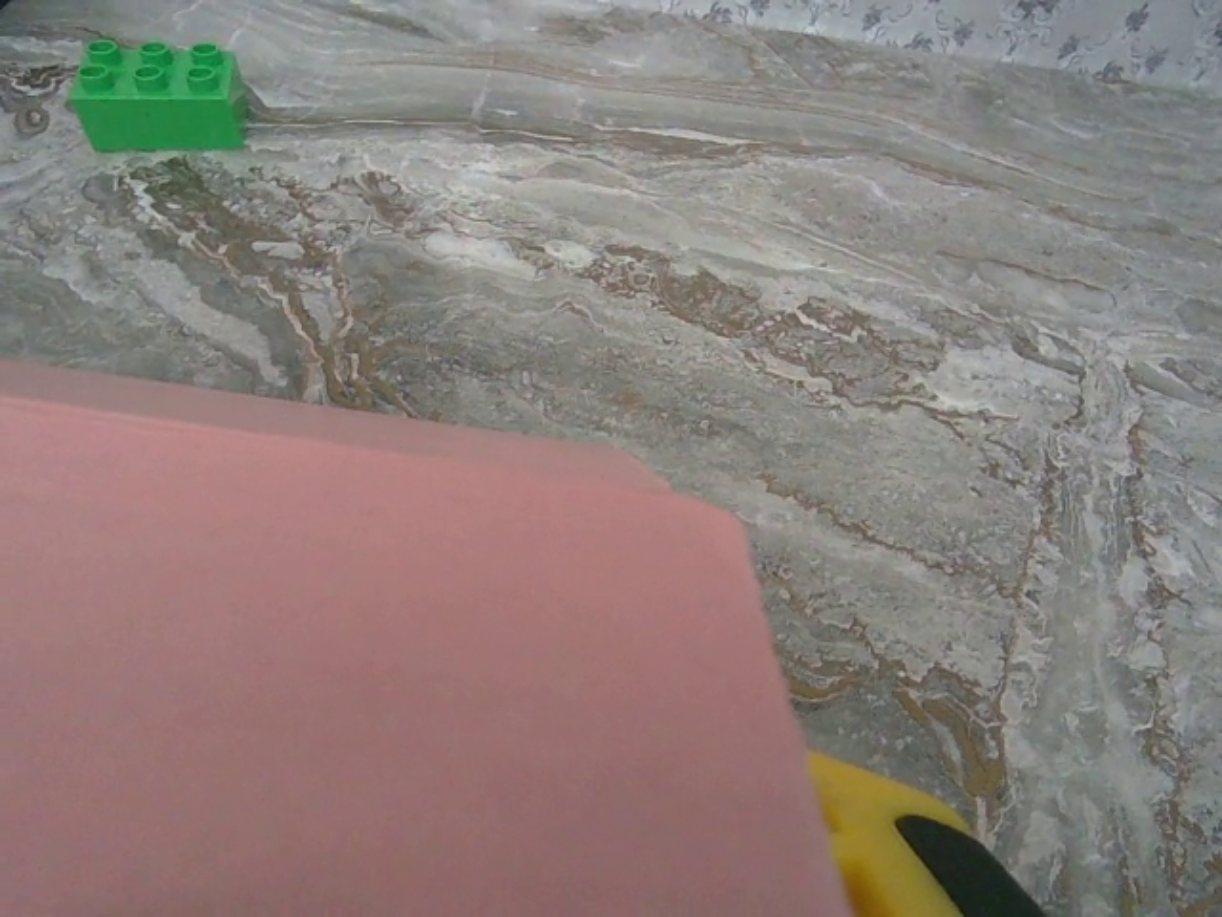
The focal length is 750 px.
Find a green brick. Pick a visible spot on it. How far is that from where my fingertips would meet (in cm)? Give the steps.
Where the fingertips would meet: at (621, 741), depth ~ 9.3 cm
Green brick: at (149, 96), depth ~ 24.5 cm
Ahead = object depth - fingertip depth = 24.5 - 9.3 = 15.2 cm
Right of the fingertips ~ -15.5 cm
Down from the fingertips ~ -15.6 cm
Total distance = sqrt(ahead**2 + right**2 + down**2) = sqrt(15.2**2 + (-15.5)**2 + (-15.6)**2) = 26.7 cm
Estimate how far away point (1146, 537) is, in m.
0.21
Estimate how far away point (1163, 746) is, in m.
0.18
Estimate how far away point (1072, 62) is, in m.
0.42
